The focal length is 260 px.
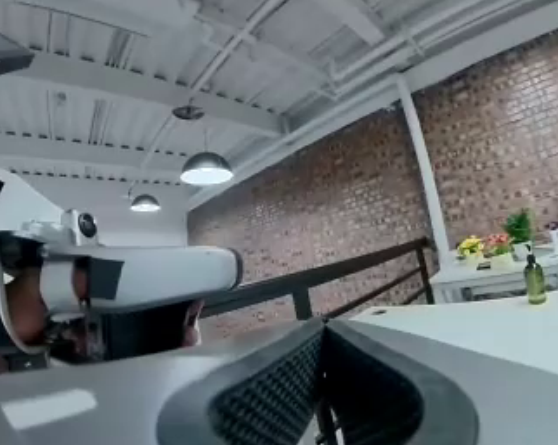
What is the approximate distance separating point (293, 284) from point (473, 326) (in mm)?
666

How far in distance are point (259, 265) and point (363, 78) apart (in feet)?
9.59

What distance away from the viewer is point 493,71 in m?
1.45

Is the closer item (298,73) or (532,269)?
(532,269)

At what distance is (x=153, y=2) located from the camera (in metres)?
1.17

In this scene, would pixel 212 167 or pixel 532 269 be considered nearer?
pixel 532 269

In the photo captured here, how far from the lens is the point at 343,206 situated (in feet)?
8.90

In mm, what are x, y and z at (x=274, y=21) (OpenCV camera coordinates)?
(-91, -1588, 1739)

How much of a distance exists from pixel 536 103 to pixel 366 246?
1981 mm

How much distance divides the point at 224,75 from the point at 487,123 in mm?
2501

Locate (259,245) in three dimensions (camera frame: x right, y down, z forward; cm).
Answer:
(-29.9, 33.5, 393.6)

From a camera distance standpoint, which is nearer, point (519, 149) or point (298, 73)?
point (519, 149)

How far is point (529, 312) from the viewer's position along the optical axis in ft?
1.70

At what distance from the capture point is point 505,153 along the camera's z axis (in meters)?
1.48

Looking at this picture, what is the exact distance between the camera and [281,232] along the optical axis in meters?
3.53

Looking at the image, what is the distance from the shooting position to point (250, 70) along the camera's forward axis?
7.806 ft

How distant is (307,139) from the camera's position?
3.08 m

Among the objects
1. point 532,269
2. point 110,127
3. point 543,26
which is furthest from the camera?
point 110,127

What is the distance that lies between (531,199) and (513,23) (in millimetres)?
1489

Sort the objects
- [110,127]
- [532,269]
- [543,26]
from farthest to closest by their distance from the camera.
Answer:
[110,127]
[543,26]
[532,269]

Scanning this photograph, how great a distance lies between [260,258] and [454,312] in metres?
3.30

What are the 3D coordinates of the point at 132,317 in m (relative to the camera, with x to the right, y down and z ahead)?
(-0.078, 0.051, 0.133)

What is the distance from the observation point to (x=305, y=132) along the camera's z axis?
301.8 centimetres
